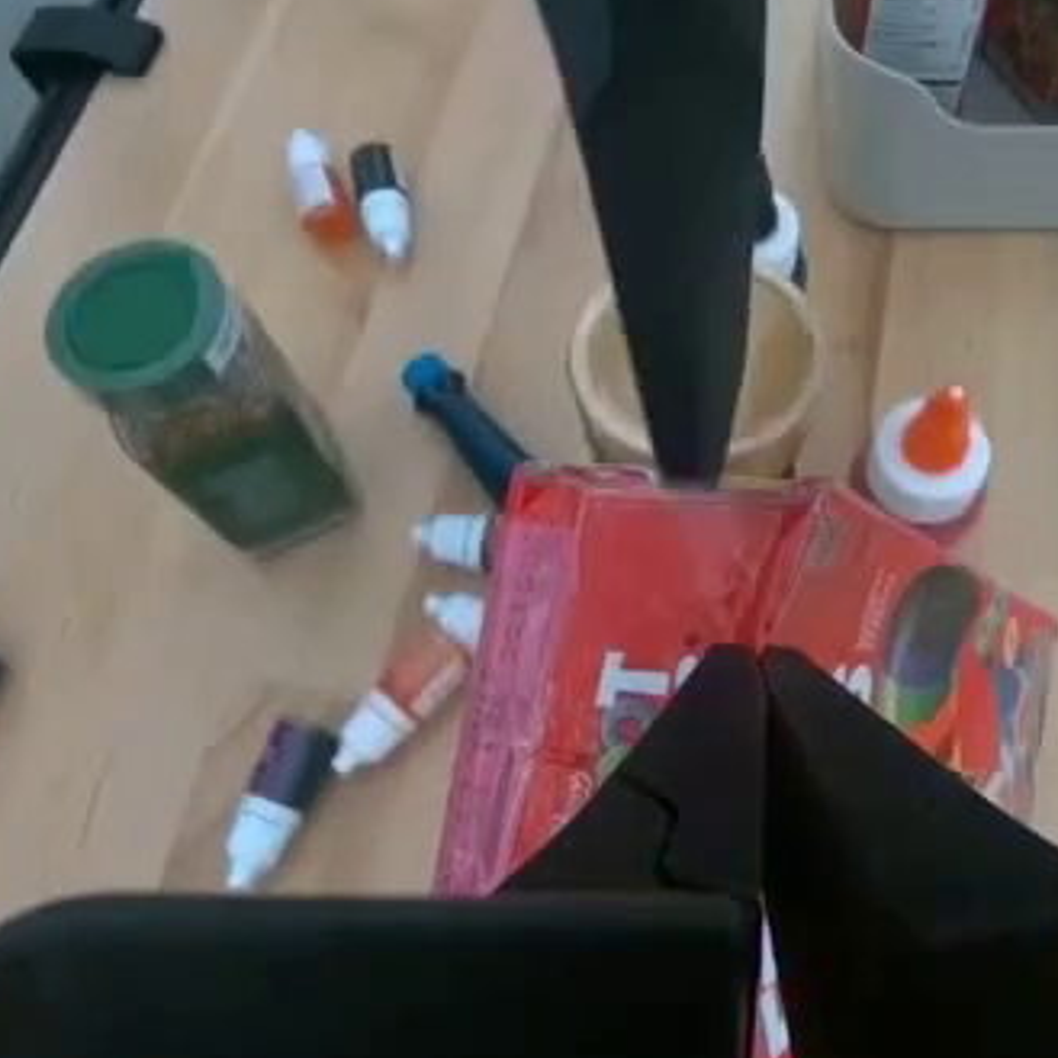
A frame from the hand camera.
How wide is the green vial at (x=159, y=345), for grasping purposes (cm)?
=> Approx. 4.6 centimetres
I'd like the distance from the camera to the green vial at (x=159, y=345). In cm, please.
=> Approx. 25.2 centimetres
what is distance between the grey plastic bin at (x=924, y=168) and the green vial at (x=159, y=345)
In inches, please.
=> Approx. 9.7 inches
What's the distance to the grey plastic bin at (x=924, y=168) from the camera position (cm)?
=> Approx. 35.4 centimetres
